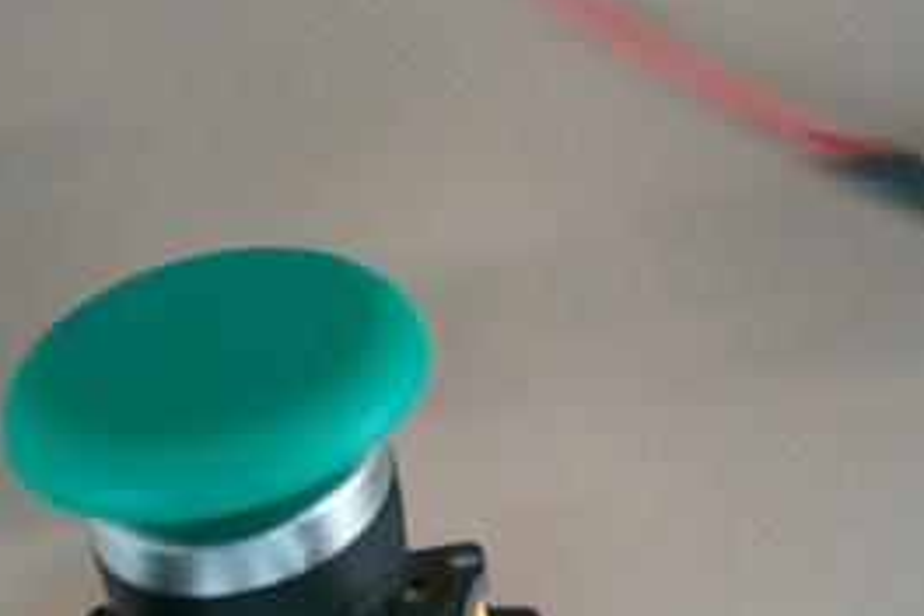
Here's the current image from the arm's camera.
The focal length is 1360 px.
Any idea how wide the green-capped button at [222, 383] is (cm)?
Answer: 4 centimetres.
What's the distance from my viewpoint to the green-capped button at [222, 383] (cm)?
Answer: 12 centimetres.
